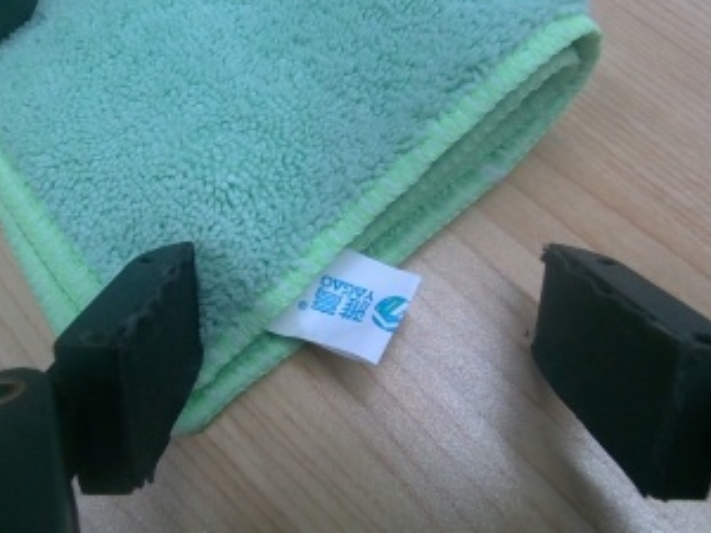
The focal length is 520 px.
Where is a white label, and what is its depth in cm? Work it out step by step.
Pixel: (351, 304)
Opposite edges: (328, 347), (362, 254)
Size in the image = √((362 − 328)² + (347 − 254)²) = 99 px
Physical size ≈ 1.7 cm
Depth = focal length × physical size / size in the image = 520 × 1.7 / 99 = 8.9 cm
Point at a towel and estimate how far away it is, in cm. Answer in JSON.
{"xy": [238, 119], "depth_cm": 9.9}
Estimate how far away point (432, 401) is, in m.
0.101
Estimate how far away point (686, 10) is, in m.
0.141
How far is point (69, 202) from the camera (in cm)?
10.1
